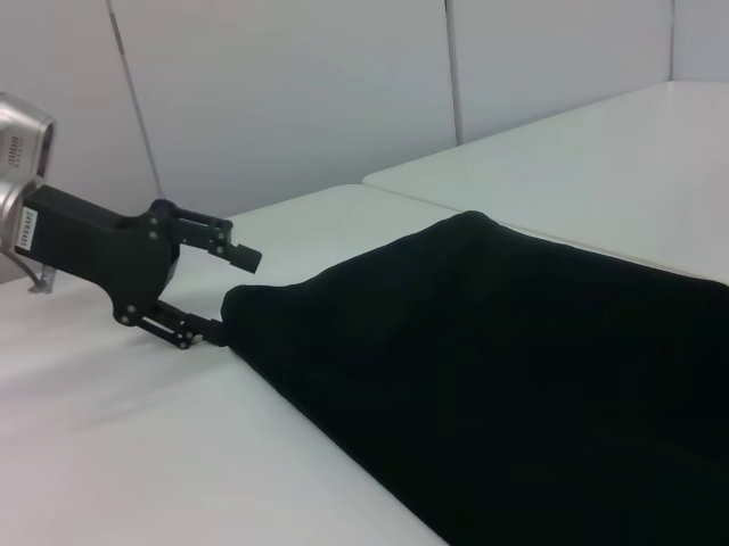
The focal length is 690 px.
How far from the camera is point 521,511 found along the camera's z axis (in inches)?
11.66

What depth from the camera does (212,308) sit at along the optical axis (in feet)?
1.825

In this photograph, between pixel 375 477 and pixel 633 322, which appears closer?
pixel 375 477

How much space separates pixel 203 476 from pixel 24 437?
5.51 inches

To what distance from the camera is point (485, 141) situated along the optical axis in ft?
3.130

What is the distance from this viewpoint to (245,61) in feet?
2.658

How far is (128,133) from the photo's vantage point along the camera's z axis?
0.783 metres

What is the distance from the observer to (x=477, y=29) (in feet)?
3.031

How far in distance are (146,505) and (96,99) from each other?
552 millimetres

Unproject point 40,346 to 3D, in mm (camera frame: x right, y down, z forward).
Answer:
(-257, 56, 541)

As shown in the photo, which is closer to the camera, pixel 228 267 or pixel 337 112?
pixel 228 267

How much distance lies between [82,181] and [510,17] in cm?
58.9

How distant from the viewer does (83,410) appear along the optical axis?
17.28 inches

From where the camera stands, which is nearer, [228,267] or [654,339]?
[654,339]

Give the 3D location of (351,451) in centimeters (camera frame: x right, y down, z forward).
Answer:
(-1.0, 9.0, 35.1)

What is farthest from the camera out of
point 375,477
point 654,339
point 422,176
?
point 422,176

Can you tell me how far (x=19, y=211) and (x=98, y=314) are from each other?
161mm

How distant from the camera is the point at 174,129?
2.630 ft

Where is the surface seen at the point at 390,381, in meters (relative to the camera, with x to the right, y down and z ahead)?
(0.011, 0.063, 0.403)

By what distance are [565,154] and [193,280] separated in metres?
0.467

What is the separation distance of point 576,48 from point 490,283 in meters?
0.642

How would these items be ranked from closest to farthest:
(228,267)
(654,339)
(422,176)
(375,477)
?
(375,477), (654,339), (228,267), (422,176)

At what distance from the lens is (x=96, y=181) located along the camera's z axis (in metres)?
0.784
